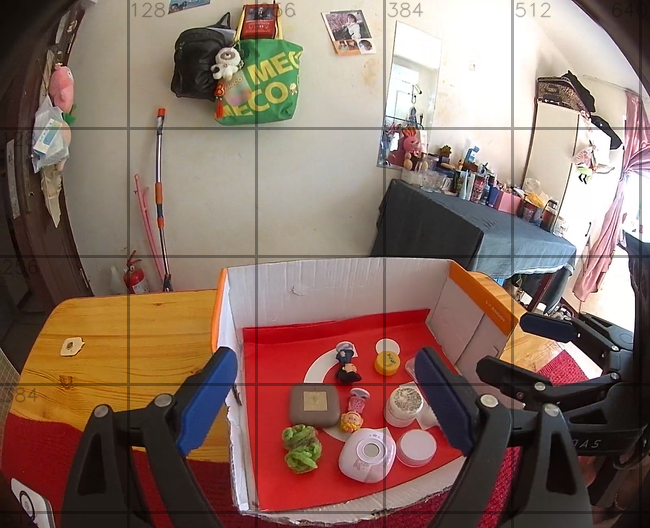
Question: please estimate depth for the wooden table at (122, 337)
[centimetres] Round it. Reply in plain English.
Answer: Close to 26 cm.

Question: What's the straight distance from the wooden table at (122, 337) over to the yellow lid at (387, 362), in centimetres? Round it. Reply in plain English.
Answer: Roughly 37 cm.

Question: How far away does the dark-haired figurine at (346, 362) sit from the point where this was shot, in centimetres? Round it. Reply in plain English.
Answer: That's 27 cm.

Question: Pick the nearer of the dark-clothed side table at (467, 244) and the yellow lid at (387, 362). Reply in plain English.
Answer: That's the yellow lid.

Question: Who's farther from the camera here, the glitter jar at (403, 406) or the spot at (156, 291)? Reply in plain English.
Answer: It's the spot at (156, 291).

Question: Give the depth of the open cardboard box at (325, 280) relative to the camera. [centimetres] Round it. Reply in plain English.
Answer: I'd say 28 cm.

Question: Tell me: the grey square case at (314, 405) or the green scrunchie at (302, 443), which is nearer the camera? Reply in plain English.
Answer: The green scrunchie is nearer the lens.

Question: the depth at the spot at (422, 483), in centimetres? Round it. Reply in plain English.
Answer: The spot at (422, 483) sits about 15 cm away.

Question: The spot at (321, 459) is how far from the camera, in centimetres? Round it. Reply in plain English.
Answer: Approximately 18 cm.

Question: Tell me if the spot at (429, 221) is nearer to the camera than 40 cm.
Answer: no

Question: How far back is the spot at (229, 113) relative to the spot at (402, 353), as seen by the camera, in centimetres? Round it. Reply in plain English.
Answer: About 44 cm.

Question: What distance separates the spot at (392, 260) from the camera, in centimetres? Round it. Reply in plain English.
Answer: Looks like 28 cm.

